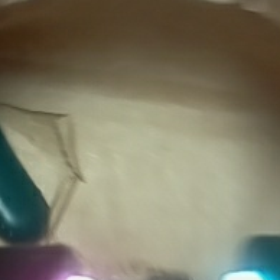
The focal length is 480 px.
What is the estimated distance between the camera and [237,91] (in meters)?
0.209

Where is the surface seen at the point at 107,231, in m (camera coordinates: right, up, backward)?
(-0.014, -0.038, -0.201)

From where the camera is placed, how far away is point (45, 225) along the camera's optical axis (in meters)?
0.193

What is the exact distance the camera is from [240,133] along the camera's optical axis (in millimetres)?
213

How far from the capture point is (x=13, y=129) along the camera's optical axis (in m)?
0.202

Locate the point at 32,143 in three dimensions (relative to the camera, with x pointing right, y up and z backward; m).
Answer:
(-0.046, -0.002, -0.203)

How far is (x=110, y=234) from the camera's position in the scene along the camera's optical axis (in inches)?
7.90

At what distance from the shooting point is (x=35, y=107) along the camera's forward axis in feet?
0.670

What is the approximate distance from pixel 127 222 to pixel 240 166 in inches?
2.17

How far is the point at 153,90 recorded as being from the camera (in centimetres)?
20.9

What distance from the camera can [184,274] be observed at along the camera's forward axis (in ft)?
0.656

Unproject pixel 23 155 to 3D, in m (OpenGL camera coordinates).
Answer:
(-0.049, -0.007, -0.201)

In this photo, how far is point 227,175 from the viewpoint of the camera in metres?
0.210
